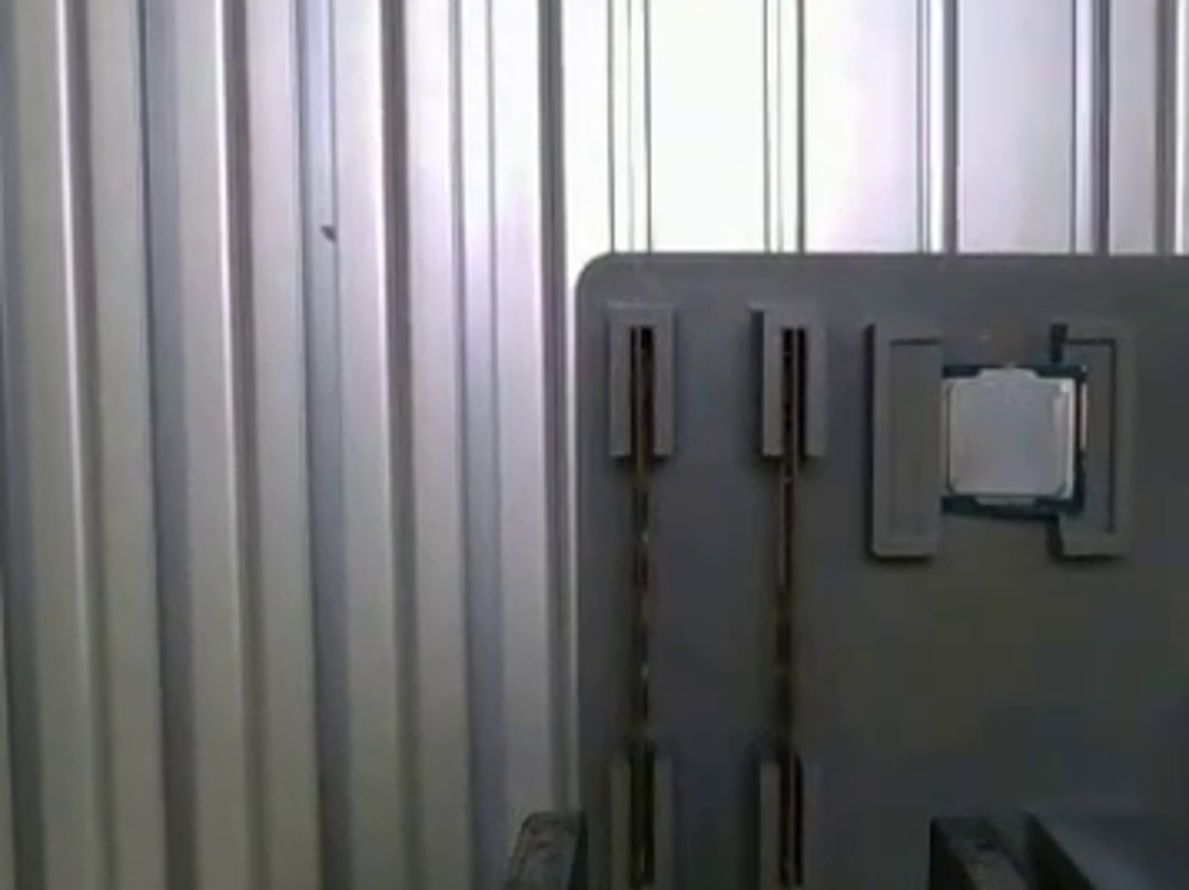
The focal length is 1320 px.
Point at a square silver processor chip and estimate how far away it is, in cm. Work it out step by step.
Pixel: (1014, 416)
Opposite edges: (1012, 370), (1012, 503)
Size in the image = 503 - 370 = 133 px
Physical size ≈ 3.3 cm
Depth = focal length × physical size / size in the image = 1320 × 3.3 / 133 = 32.8 cm
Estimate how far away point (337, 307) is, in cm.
33.1
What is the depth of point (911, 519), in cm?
32.2
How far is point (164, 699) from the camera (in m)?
0.335
